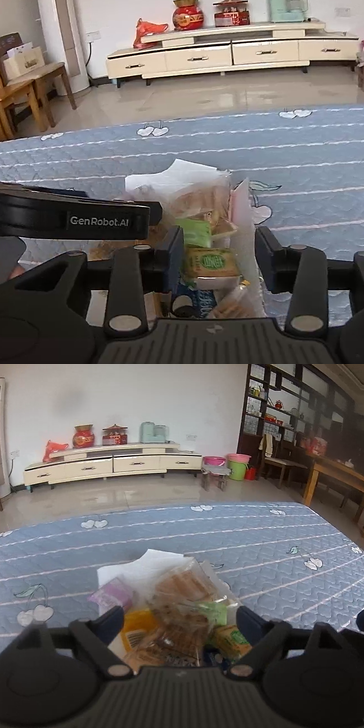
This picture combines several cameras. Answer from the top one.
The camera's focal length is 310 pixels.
Input: Can you tell how far the spot at pixel (308,87) is from the camera? (in metres)
Output: About 2.23 metres from the camera.
Input: Determine whether the spot at pixel (156,22) or the spot at pixel (39,76) is closer to the camera.
Output: The spot at pixel (39,76) is closer.
Input: So which is further, the spot at pixel (27,152) or the spot at pixel (337,253)?
Output: The spot at pixel (27,152), by depth.
